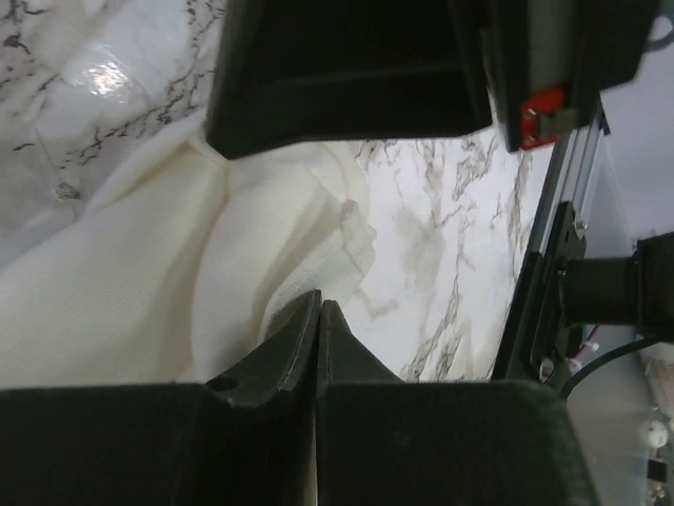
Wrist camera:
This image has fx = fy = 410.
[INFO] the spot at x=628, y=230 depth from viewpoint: 64.4 centimetres
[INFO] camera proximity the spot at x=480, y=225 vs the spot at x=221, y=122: The spot at x=221, y=122
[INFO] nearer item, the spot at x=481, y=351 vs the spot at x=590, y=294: The spot at x=481, y=351
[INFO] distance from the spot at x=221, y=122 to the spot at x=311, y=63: 3.2 centimetres
